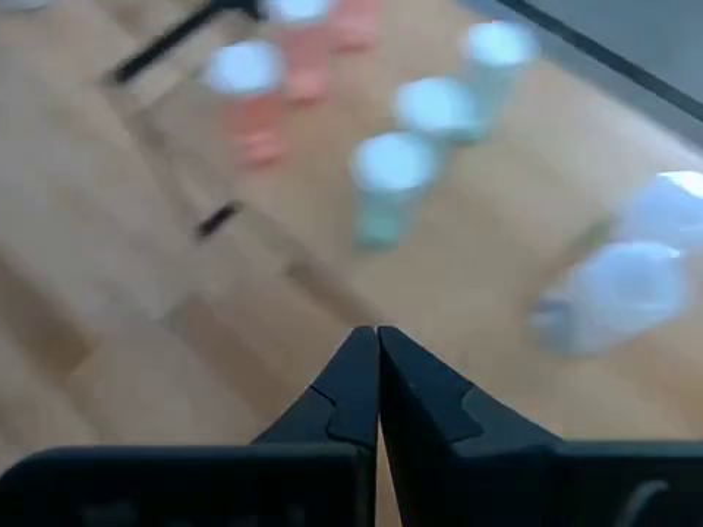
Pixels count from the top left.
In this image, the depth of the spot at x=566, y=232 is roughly 24.8 centimeters.
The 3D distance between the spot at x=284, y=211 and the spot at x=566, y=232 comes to 14.6 centimeters.
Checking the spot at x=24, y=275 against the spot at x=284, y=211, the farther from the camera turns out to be the spot at x=24, y=275.
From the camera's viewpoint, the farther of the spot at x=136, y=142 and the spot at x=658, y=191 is the spot at x=136, y=142.
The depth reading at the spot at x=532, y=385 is 21.8 centimeters.
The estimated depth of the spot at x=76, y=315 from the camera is 35.9 centimeters.
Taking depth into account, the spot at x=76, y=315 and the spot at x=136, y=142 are 16.3 centimeters apart.
